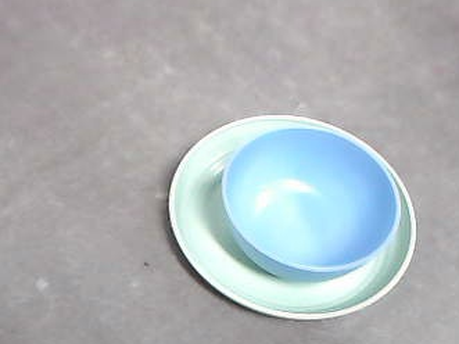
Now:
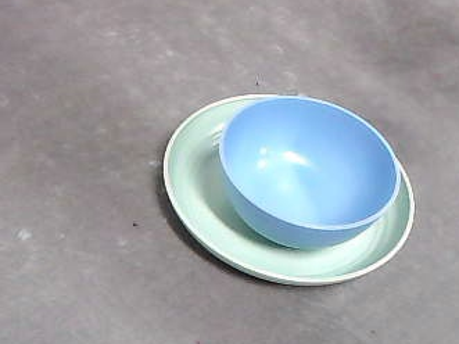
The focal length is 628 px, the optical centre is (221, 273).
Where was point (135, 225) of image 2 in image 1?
[146, 264]
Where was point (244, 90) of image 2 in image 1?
[244, 108]
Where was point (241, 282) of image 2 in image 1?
[251, 317]
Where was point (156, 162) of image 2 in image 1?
[161, 195]
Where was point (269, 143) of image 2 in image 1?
[271, 171]
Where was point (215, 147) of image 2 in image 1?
[218, 179]
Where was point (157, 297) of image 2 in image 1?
[171, 339]
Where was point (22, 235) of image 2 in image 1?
[40, 284]
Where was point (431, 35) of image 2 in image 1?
[432, 23]
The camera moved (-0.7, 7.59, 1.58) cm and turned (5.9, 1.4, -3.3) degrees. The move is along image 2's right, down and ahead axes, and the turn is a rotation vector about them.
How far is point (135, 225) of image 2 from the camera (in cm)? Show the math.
In image 1: (146, 264)
Lens distortion: small
Corrected for the turn = (146, 264) rotated by (-5.9, -1.4, 3.3) degrees = (129, 324)
Shift in y = 324 − 225 = 99 px
Pixels from centre = 324 − 273 = 51 px
Depth = (focal length × move down − pixels from centre × move ahead) ÷ shift = (628 × 7.59 − 51 × 1.58) ÷ 99 = (4766.52 − 80.58) ÷ 99 = 4685.94 ÷ 99 = 47.3 cm
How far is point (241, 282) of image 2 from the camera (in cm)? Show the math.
In image 1: (251, 317)
Lens distortion: small
Corrected for the turn = (251, 317) rotated by (-5.9, -1.4, 3.3) degrees = (231, 384)
Shift in y = 384 − 282 = 102 px
Pixels from centre = 384 − 273 = 111 px
Depth = (focal length × move down − pixels from centre × move ahead) ÷ shift = (628 × 7.59 − 111 × 1.58) ÷ 102 = (4766.52 − 175.38) ÷ 102 = 4591.14 ÷ 102 = 45.0 cm
